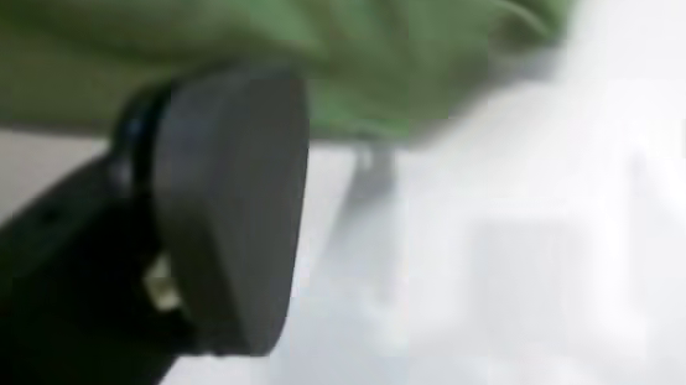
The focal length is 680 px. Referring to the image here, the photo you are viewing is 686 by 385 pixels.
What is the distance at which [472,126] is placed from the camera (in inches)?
7.61

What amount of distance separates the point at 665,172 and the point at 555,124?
0.119 feet

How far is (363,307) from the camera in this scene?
0.211 m

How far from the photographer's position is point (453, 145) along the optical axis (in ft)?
0.641

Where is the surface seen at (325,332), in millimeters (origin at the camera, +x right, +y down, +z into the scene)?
(-4, 43, 215)

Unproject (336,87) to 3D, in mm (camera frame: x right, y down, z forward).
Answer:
(-1, -30, 195)

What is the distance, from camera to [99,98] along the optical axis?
0.210 meters

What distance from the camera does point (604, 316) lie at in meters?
0.199

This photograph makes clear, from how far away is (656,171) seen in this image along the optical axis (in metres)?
0.187

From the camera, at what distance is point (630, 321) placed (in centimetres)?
19.7

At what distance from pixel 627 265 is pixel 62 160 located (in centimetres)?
17.0

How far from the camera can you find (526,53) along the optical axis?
0.609 feet

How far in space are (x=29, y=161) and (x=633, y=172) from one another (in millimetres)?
177

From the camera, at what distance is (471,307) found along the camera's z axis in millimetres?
205

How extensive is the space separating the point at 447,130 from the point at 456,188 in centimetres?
1.8

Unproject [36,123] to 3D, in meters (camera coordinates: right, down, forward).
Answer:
(-0.085, -0.020, 0.218)

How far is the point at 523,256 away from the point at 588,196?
2.7 centimetres
